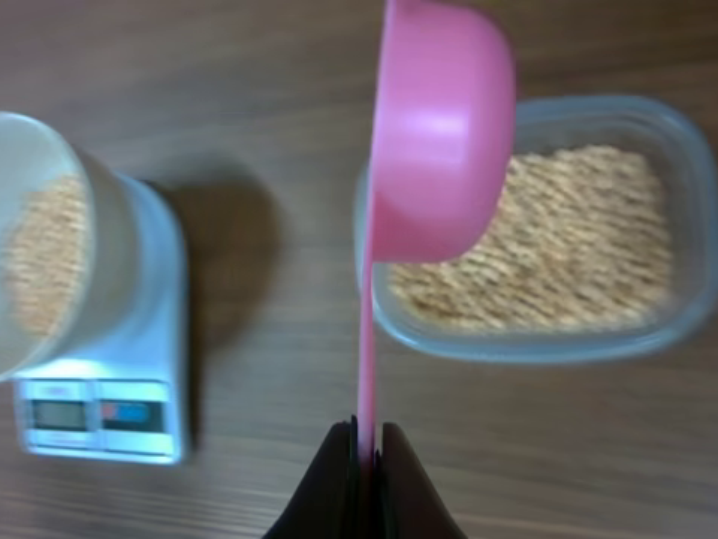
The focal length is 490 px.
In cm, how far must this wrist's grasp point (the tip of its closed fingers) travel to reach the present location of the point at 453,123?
6.9

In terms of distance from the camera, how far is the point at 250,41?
37.5 cm

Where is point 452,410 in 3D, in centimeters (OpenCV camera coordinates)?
(5.8, 8.7, 29.9)

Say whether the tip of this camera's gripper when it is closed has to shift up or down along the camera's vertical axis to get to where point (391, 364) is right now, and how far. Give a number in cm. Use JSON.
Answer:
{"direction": "down", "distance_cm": 2.7}

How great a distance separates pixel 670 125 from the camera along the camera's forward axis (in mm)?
207

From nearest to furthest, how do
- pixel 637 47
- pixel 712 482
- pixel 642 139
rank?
pixel 642 139, pixel 712 482, pixel 637 47

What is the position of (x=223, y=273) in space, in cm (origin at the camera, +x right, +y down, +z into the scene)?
(-10.1, 0.3, 36.4)

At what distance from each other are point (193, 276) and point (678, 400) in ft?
1.074

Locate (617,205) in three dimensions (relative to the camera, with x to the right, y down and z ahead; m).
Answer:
(0.134, -0.033, 0.247)

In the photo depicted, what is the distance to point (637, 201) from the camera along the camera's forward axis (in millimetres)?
243

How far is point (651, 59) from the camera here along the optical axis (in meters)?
0.279

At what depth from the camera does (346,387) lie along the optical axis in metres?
0.323

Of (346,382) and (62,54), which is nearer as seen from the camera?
(346,382)

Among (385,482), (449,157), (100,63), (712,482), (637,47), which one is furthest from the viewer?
(100,63)

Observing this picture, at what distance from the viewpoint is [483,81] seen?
0.104 m

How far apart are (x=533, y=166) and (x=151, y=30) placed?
1.124 feet

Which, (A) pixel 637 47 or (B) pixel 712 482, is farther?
(A) pixel 637 47

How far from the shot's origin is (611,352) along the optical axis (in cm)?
21.0

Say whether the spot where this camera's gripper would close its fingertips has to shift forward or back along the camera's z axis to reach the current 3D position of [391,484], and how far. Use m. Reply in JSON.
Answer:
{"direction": "back", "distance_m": 0.028}

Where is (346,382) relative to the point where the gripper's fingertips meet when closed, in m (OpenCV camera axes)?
(-0.010, 0.041, 0.229)

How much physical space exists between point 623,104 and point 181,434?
0.340 metres

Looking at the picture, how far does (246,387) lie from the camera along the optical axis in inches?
13.72

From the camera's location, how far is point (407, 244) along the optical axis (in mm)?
116

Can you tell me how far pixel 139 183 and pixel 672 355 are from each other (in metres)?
0.373

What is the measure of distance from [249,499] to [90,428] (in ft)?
0.452

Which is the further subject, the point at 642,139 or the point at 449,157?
the point at 642,139

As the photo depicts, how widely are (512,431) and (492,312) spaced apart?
81 mm
